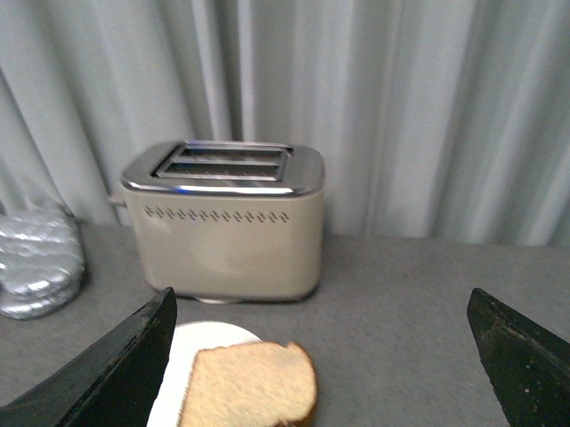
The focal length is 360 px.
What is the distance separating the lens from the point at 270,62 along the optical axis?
1.780 ft

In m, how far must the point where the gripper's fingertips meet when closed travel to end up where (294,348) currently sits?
0.310

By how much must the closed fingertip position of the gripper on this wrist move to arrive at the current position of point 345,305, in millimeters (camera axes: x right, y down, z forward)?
(75, 99, 391)

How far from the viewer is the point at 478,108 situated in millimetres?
554

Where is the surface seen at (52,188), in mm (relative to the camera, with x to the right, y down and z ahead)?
(-426, -54, 644)

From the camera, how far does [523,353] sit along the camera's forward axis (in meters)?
0.078

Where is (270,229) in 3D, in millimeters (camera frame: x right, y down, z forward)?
(-18, 13, 418)

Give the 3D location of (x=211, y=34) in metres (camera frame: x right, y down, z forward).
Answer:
(-0.105, -0.262, 0.502)

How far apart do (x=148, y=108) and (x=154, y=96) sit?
0.022m

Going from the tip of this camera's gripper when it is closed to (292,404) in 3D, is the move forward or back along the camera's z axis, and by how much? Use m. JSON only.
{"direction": "forward", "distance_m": 0.234}

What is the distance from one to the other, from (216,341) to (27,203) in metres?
0.516

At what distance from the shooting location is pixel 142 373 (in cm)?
8.0

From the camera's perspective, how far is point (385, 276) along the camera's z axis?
1.790 ft

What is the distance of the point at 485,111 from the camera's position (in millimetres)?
552

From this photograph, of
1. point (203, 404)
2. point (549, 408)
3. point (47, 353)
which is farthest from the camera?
point (47, 353)

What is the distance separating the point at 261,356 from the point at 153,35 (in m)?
0.452

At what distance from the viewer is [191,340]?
43.2 cm

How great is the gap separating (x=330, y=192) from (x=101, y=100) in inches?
16.39

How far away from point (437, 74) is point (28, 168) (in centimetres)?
68.8

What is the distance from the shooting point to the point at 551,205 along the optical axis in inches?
23.43

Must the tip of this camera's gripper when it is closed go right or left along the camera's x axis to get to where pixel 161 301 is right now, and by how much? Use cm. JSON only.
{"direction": "left", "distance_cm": 3.9}

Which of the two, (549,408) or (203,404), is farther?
(203,404)

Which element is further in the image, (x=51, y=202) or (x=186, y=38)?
(x=51, y=202)

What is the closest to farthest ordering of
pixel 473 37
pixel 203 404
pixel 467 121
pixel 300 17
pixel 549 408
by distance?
pixel 549 408, pixel 203 404, pixel 473 37, pixel 300 17, pixel 467 121

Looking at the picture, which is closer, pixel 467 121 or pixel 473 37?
pixel 473 37

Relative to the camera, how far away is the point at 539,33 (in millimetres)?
466

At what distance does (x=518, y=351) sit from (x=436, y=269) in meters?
0.517
